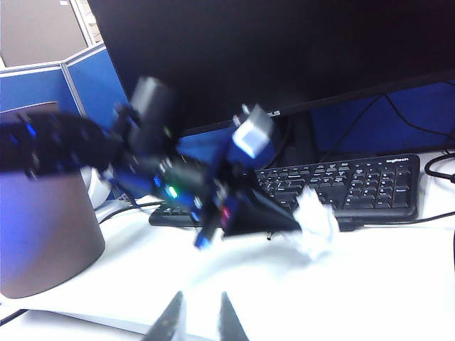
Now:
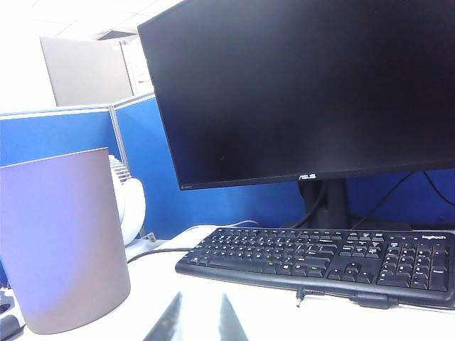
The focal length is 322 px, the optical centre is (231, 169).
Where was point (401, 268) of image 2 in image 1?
[365, 192]
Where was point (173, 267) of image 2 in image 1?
[147, 220]
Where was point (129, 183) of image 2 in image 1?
hidden
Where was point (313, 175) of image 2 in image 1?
[278, 112]
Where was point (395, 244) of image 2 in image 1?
[360, 171]
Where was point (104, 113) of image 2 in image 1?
[56, 71]
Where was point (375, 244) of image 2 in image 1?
[340, 173]
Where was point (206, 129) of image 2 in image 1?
[163, 75]
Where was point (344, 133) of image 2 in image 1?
[305, 62]
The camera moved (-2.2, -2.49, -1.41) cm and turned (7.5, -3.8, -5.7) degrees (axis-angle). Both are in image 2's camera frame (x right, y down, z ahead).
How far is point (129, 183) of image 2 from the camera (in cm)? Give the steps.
Match in image 1: hidden, so can't triangulate
Depth ≈ 79.4 cm
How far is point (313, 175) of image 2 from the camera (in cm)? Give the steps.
Match in image 1: (278, 112)
Lens distortion: small
Corrected for the turn = (278, 112) rotated by (-7.5, 3.8, 5.7) degrees = (303, 160)
Disparity in y = 160 - 175 = -15 px
Pixels from centre = 160 - 169 = -9 px
Depth = (focal length * move down - pixels from centre * move ahead) / disparity = (322 * (-2.49) - (-9) * (-1.41)) / (-15) = (-801.78 - 12.69) / (-15) = -814.47 / (-15) = 54.3 cm
